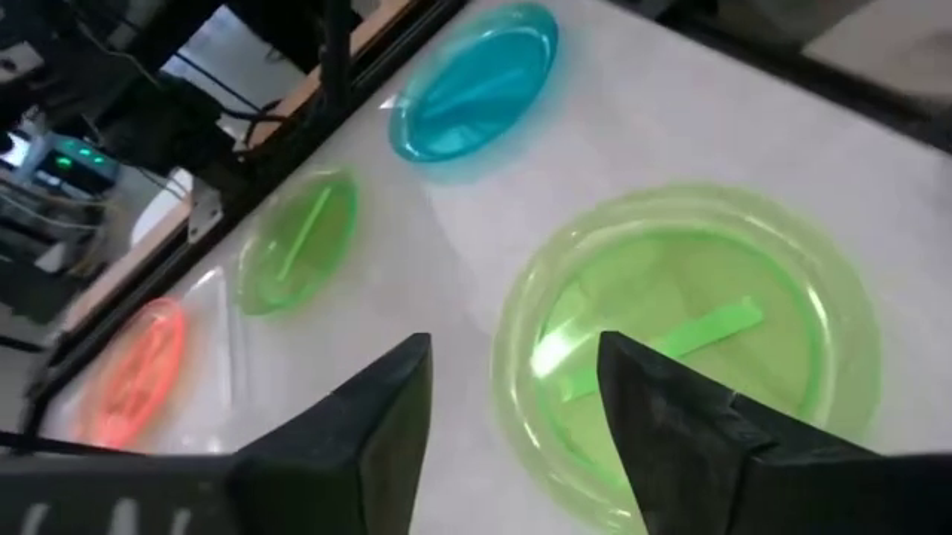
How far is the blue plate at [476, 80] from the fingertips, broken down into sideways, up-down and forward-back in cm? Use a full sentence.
To touch the blue plate at [476, 80], the robot must shift its gripper 1.4 cm to the left, 6.8 cm up and 31.4 cm forward.
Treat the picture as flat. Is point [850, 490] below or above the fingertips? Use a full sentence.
Point [850, 490] appears below the fingertips in the picture.
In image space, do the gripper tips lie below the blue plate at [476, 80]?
Yes.
